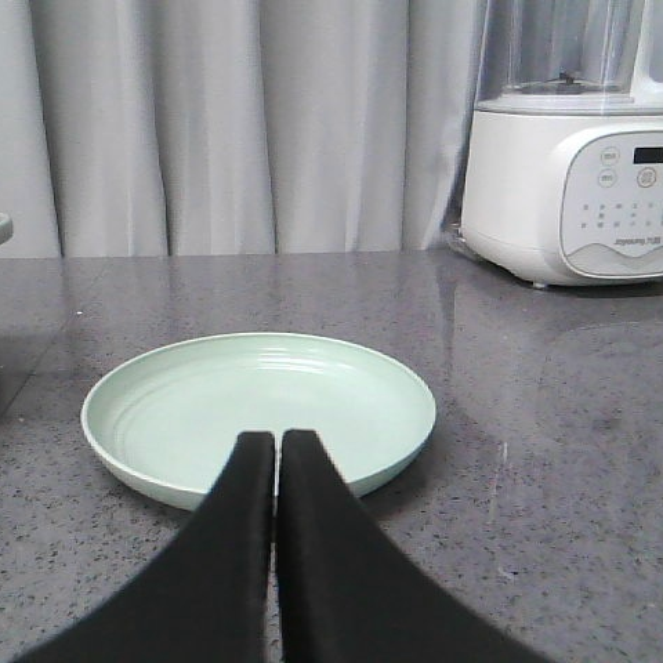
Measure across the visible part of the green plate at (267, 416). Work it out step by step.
Real size ≈ 19.1 cm
Edge pixels: (84, 432), (433, 403)
Apparent size = √((433 - 84)² + (432 - 403)²) = 350 px
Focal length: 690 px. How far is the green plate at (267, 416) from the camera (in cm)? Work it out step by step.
Depth = focal length · real size / apparent size = 690 · 19.1 / 350 = 37.7 cm
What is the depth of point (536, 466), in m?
0.38
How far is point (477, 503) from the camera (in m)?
0.34
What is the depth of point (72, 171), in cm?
79.4
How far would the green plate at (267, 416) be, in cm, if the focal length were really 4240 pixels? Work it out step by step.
Depth = focal length · real size / apparent size = 4240 · 19.1 / 350 = 231.4 cm
